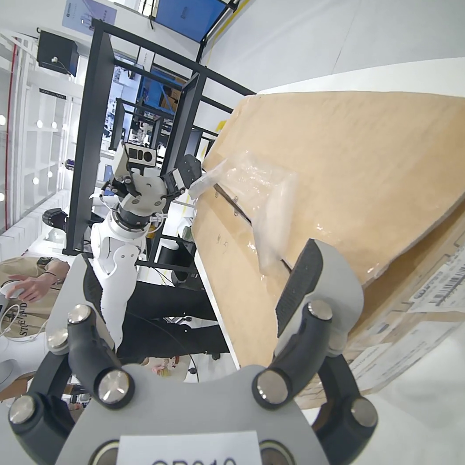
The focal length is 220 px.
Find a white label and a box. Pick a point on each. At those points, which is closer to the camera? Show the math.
White label: at (220, 448), depth: about 5.3 cm
Box: at (394, 184), depth: about 10.6 cm
Comparison: 5.3 < 10.6
Closer to the camera: white label
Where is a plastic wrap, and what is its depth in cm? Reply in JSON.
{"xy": [261, 188], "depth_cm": 19.9}
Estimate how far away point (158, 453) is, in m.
0.054
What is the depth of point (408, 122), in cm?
10.4
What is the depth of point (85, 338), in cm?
6.9
